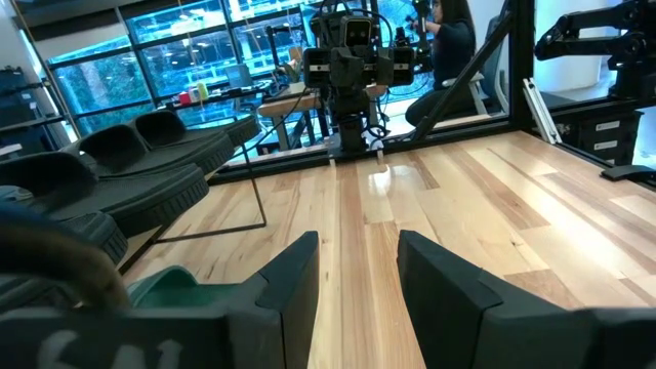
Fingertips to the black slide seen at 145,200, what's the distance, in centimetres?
16.5
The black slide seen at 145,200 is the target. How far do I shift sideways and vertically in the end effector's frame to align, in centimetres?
12.9 to the left, 2.4 down
